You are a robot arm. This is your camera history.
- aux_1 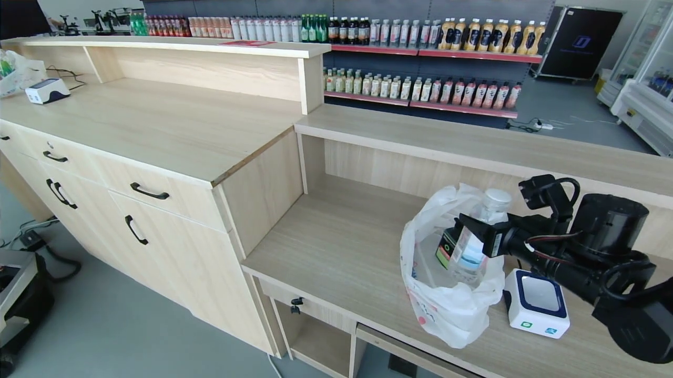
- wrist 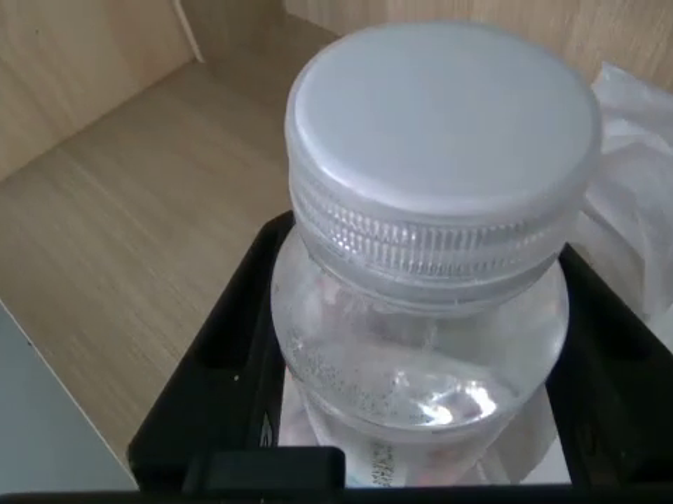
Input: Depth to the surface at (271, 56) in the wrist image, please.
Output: 57.1 centimeters
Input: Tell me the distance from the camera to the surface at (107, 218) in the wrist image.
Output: 46.6 centimeters
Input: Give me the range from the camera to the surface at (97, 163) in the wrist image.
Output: 51.0 centimeters
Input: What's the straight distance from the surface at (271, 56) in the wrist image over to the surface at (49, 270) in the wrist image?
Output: 34.7 centimeters
